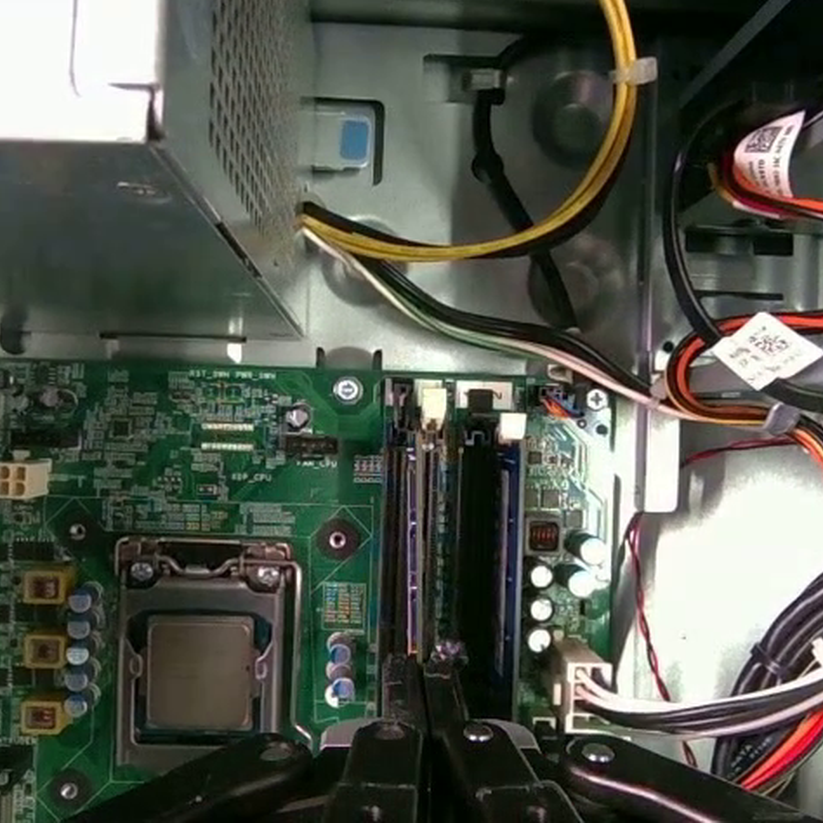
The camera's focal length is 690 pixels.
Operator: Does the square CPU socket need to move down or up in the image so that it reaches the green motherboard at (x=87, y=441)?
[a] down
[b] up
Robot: b
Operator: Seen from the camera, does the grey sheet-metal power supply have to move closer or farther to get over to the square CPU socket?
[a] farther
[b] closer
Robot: a
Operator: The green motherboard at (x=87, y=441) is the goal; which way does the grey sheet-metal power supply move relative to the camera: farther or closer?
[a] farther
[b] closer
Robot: a
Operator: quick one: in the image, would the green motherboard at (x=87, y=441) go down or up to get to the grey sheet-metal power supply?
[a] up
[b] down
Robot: a
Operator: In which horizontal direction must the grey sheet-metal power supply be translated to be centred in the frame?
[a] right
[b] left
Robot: a
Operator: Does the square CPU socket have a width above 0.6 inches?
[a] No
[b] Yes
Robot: b
